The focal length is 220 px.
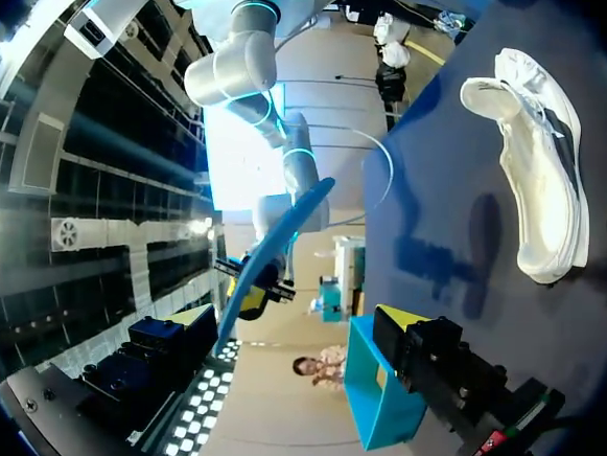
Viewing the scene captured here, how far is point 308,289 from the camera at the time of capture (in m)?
2.446

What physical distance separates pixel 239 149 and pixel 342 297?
1486mm

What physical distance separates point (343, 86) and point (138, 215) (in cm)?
390.4

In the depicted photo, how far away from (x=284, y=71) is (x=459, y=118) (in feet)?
7.664

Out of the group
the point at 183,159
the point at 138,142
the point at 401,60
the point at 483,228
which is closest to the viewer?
the point at 483,228

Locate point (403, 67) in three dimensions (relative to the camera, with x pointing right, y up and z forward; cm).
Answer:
(105.6, 164.4, 166.2)

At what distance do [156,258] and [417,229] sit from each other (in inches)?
181.06

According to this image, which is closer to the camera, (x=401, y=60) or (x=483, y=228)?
(x=483, y=228)

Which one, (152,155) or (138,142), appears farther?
(152,155)

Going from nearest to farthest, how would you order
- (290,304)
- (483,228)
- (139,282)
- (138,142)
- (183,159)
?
1. (483,228)
2. (290,304)
3. (138,142)
4. (139,282)
5. (183,159)

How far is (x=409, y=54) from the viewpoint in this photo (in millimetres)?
1494

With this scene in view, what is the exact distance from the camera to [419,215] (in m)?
0.534

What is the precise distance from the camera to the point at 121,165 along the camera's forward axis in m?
2.701

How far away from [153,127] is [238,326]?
3.923 meters

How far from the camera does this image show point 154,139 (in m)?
3.355

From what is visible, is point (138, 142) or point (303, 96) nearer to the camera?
point (303, 96)

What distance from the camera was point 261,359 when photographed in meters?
2.416

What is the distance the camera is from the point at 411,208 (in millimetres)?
582

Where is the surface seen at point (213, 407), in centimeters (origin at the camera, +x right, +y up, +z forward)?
(-191.3, -394.4, 334.4)

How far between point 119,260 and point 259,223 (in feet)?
12.648

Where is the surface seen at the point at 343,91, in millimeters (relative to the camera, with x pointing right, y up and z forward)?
(449, 1493, 2071)

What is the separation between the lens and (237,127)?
59.87 inches

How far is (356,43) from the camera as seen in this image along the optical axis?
1.940 metres
